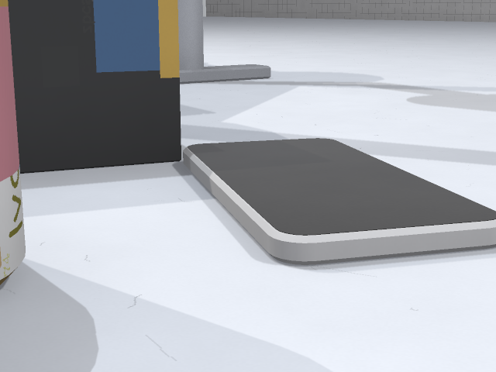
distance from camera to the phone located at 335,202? approximately 23.6 cm
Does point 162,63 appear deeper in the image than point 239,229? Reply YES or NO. YES
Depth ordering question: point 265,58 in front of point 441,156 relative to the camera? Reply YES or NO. NO
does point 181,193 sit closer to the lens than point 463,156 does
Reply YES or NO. YES
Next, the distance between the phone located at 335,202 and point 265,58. approximately 79.8 cm
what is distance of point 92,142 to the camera approximately 32.5 cm
